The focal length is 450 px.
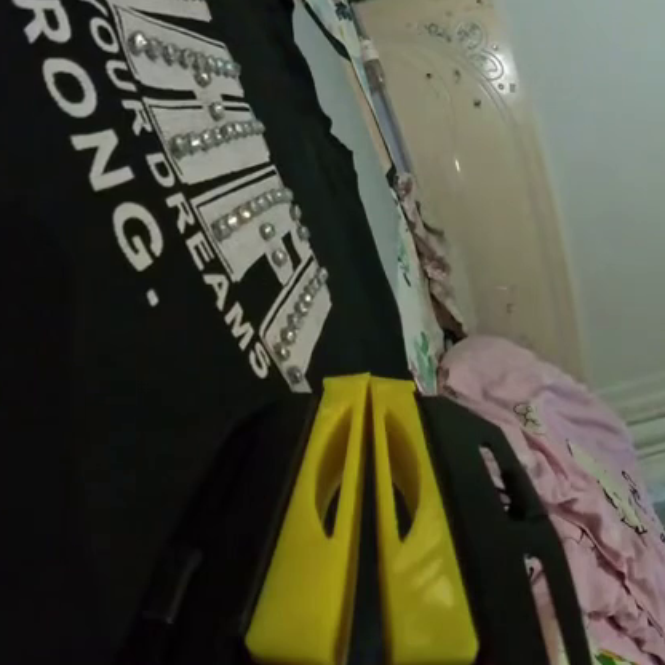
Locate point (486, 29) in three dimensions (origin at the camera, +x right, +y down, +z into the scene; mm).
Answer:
(892, -1890, 2371)

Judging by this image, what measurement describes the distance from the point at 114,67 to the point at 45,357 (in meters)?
0.188

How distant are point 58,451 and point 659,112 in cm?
347.1

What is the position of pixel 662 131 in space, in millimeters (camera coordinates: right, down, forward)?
(2132, -1418, 2376)

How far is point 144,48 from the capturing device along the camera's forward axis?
27.6 centimetres

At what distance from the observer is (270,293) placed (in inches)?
15.39

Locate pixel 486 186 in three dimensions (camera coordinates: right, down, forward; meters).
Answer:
(0.979, -0.969, 2.769)

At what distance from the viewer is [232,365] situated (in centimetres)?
29.7

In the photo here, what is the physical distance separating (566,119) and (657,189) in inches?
31.78

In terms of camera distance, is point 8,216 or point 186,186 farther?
point 186,186

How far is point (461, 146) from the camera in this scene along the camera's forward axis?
269.3 centimetres

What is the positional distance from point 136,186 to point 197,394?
0.124 m

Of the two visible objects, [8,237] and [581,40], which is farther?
[581,40]

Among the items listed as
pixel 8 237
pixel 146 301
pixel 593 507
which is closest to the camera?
pixel 8 237

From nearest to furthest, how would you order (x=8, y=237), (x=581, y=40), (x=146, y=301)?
(x=8, y=237) → (x=146, y=301) → (x=581, y=40)

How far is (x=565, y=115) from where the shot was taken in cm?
250.2

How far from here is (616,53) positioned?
225.8 cm

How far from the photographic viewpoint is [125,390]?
0.649 feet

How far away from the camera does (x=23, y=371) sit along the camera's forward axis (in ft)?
0.483

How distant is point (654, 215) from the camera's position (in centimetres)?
261.2

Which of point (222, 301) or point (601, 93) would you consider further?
point (601, 93)

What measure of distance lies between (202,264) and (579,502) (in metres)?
1.531

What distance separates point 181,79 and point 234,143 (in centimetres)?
8.5
